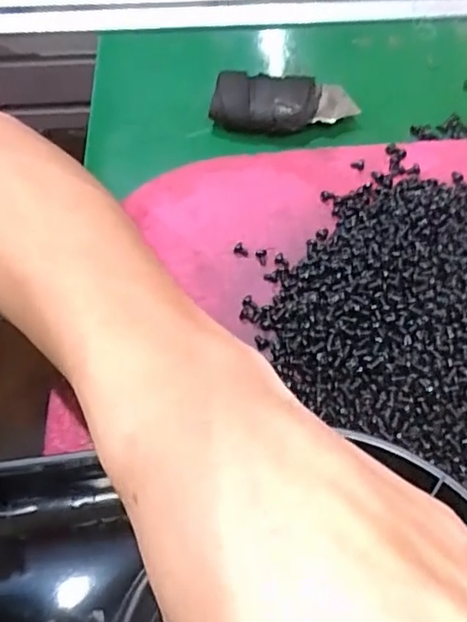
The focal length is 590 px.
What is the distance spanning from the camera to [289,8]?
33.7 cm

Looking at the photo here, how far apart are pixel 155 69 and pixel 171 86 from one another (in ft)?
0.04

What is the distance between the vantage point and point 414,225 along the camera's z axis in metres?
0.24

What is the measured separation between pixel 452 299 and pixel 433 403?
0.136 ft

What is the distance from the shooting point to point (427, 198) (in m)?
0.25

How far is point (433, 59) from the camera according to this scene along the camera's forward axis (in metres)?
0.30

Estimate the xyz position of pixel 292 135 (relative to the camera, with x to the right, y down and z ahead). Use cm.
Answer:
(3.0, -8.8, 28.9)

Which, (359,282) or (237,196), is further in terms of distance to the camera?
(237,196)

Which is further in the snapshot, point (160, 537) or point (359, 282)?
point (359, 282)

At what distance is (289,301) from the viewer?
24.2 centimetres

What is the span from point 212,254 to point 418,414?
107mm

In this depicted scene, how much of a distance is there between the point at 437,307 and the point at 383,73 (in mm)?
148

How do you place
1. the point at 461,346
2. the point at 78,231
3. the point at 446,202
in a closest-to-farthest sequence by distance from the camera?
1. the point at 78,231
2. the point at 461,346
3. the point at 446,202

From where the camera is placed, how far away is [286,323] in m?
0.24

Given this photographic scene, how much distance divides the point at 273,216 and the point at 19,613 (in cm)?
17.6

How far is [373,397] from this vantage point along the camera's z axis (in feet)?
0.72

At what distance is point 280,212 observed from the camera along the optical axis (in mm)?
265

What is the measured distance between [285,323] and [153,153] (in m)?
0.12

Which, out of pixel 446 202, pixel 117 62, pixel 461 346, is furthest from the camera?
pixel 117 62

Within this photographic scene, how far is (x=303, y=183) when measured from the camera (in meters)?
0.27

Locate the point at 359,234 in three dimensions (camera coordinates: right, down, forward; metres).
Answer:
(0.054, -0.032, 0.246)

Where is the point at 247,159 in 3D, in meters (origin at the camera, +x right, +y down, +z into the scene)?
(0.007, -0.073, 0.279)

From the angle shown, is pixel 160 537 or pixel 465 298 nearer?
pixel 160 537
